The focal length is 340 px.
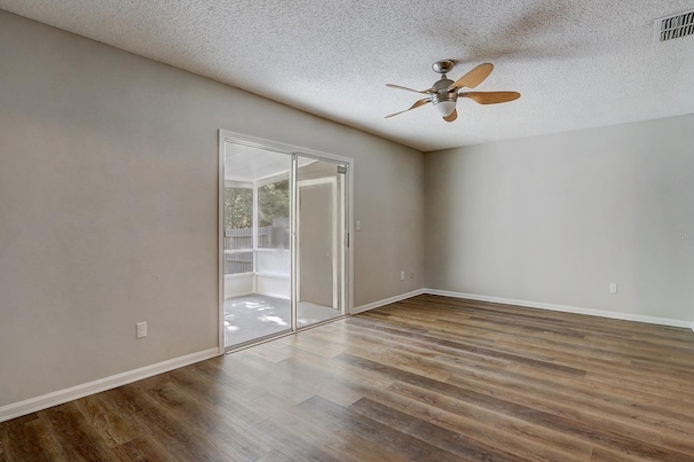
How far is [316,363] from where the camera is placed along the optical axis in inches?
121

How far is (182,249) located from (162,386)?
3.64 feet

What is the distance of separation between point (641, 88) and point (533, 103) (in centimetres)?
94

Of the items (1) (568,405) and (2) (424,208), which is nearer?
(1) (568,405)

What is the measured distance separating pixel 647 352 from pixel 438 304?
2.59m

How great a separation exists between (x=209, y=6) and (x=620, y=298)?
5535 millimetres

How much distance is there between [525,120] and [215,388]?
14.9 feet

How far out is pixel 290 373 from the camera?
2871 mm

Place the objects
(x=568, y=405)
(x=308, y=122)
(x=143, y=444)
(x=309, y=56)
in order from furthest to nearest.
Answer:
1. (x=308, y=122)
2. (x=309, y=56)
3. (x=568, y=405)
4. (x=143, y=444)

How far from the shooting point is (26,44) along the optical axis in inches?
92.1

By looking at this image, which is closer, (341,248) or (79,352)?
(79,352)

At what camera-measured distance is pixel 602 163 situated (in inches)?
181

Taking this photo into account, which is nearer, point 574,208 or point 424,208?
point 574,208

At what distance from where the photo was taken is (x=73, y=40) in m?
2.53

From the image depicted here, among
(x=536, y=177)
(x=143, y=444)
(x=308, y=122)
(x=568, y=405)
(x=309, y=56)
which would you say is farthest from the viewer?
(x=536, y=177)

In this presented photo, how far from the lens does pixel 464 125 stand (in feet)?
15.1

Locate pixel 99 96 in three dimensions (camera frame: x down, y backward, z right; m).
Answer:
(-1.01, -2.63, -1.86)

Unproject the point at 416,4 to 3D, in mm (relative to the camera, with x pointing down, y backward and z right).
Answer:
(-1404, -2140, 430)

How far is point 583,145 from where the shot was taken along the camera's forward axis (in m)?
4.75

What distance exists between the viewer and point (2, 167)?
223 centimetres

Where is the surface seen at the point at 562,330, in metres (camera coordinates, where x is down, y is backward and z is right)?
(1.17, -3.97, 2.53)

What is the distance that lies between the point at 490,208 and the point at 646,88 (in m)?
2.55

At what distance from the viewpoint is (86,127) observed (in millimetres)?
2564
